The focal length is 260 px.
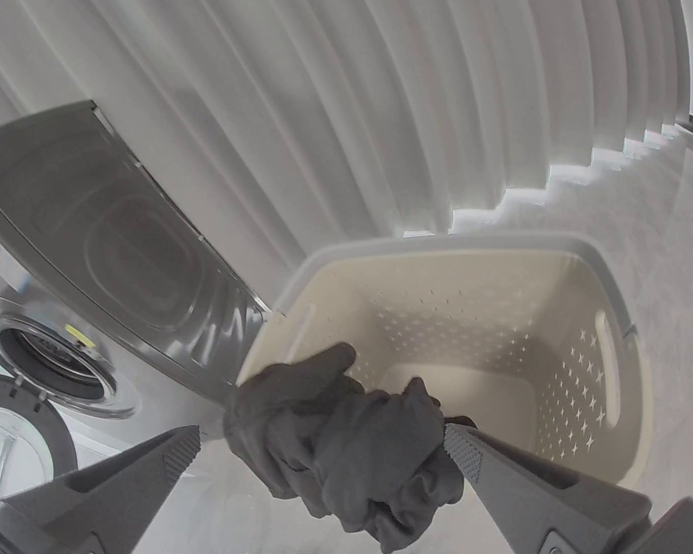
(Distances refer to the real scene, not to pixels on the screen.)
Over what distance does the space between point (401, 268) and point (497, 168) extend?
59.3 cm

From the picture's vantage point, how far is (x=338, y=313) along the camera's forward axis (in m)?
0.422

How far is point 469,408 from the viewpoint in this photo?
0.459 metres

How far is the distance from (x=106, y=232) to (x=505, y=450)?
1.865 ft

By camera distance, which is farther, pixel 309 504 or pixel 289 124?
pixel 289 124

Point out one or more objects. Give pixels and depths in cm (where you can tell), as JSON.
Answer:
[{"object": "clothes", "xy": [341, 455], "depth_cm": 18.7}, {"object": "round machine door", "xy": [2, 434]}]

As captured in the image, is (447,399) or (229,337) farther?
(229,337)

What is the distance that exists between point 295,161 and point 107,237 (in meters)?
0.479

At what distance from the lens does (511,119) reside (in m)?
0.639

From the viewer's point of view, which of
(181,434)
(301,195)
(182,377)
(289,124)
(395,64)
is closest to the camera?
(181,434)

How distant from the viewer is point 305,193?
707mm

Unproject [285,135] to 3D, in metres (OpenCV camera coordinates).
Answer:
(-0.149, -0.363, 0.619)

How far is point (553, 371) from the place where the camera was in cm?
32.2

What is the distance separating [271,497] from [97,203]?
2.291 ft

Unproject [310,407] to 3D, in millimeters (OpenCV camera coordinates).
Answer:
(-33, 124, 233)

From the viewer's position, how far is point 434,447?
18.5 cm

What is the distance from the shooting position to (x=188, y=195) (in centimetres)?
59.2

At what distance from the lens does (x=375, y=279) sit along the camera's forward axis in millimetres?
401
